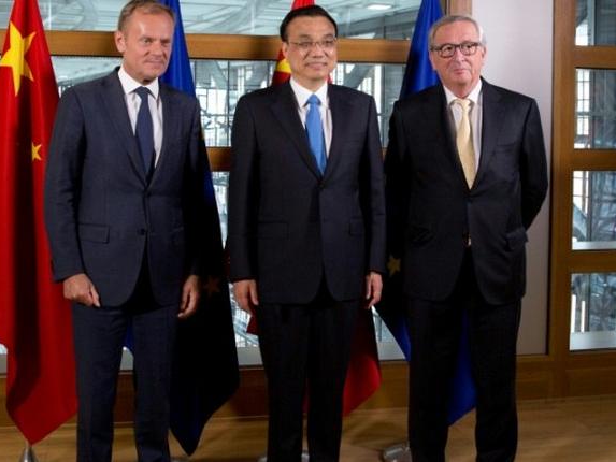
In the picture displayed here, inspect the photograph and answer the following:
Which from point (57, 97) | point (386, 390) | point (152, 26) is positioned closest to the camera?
point (152, 26)

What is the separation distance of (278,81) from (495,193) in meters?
1.03

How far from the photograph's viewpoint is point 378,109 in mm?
4136

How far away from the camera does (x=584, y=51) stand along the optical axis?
4.26 meters

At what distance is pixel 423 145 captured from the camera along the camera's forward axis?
3124 mm

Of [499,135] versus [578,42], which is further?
[578,42]

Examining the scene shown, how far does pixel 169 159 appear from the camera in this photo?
9.85ft

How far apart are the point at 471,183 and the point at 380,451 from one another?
120 cm

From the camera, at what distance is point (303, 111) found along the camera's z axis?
304 centimetres

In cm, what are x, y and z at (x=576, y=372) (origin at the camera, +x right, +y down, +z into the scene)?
(119, 63, 438)

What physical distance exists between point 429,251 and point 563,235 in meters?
1.39

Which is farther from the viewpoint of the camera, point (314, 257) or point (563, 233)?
point (563, 233)

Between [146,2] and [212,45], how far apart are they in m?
0.95

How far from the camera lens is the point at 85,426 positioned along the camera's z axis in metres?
3.01

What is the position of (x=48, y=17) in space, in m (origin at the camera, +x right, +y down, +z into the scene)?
(-1.00, -0.83, 3.83)

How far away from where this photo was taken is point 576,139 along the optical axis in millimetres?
4352

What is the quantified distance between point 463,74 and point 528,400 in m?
1.83

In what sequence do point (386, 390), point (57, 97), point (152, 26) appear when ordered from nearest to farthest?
point (152, 26), point (57, 97), point (386, 390)

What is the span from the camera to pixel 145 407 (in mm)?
3101

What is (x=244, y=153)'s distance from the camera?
298 cm

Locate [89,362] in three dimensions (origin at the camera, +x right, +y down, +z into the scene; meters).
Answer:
(-0.66, 0.40, 2.99)

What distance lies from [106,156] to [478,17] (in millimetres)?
1886

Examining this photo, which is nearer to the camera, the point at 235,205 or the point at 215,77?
the point at 235,205
